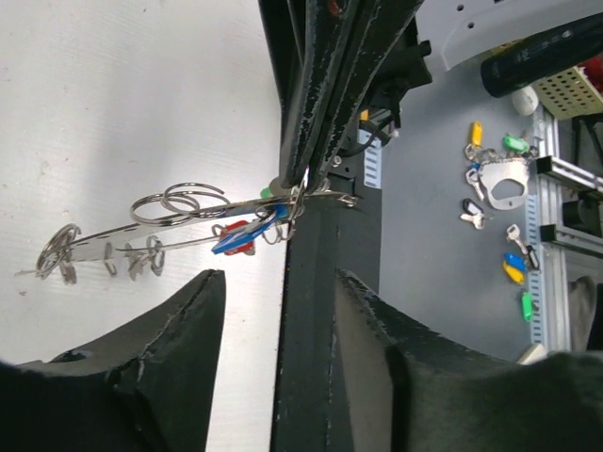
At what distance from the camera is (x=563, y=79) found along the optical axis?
0.73m

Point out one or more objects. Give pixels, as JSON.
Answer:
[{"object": "blue-tagged key", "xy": [241, 235]}]

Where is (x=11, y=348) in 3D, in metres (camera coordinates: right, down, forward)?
(-0.220, 0.093, 0.297)

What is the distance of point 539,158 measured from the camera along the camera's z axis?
757 millimetres

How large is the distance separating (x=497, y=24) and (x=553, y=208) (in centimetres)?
52.7

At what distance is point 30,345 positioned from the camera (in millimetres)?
304

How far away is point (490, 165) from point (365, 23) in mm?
639

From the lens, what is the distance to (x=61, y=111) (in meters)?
0.34

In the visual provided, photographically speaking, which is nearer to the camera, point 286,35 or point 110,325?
point 286,35

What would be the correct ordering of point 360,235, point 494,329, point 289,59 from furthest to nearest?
point 494,329
point 360,235
point 289,59

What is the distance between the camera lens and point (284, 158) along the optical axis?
0.13 metres

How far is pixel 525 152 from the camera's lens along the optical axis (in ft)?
2.42

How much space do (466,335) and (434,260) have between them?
0.12m

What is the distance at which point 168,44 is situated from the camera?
1.323 ft

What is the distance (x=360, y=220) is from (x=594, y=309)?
2.405ft

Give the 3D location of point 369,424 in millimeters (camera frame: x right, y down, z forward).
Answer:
(15, 44, 91)

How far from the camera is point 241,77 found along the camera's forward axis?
1.458 ft

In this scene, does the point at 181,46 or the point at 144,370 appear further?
the point at 181,46
